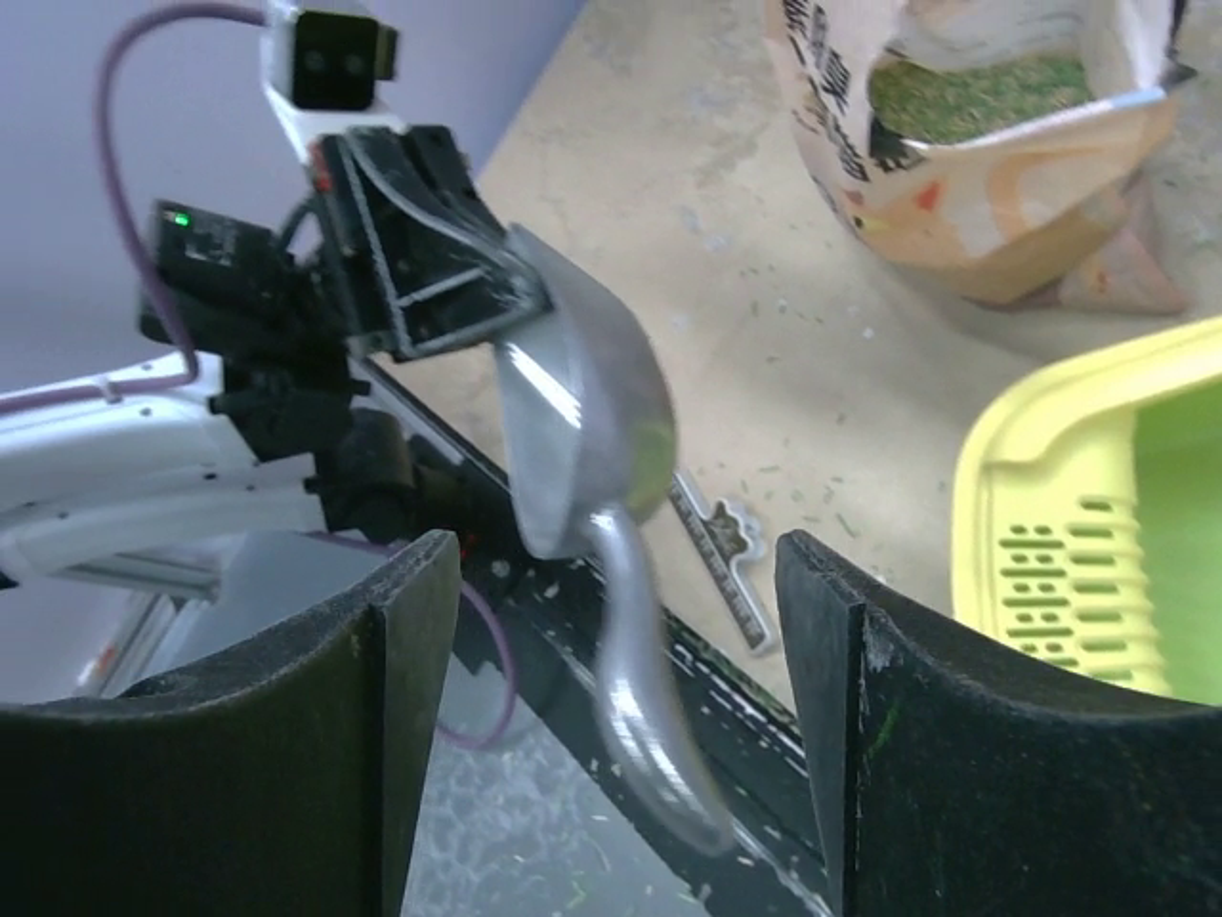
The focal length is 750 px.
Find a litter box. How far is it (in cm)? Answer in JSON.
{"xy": [1089, 478], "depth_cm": 32.6}
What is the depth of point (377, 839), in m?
0.100
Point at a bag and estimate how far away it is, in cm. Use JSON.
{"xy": [1028, 214], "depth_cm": 34.7}
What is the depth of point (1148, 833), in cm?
5.0
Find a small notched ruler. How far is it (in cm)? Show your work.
Pixel: (722, 530)
Opposite edges: (708, 569), (762, 540)
Size in the image = sqrt((762 - 708)**2 + (569 - 540)**2) = 61 px
True size ~ 4.1 cm
Distance from the camera = focal length * true size / size in the image = 750 * 4.1 / 61 = 50.4 cm
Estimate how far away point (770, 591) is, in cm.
48.6
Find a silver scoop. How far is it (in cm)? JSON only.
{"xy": [587, 411], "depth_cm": 22.6}
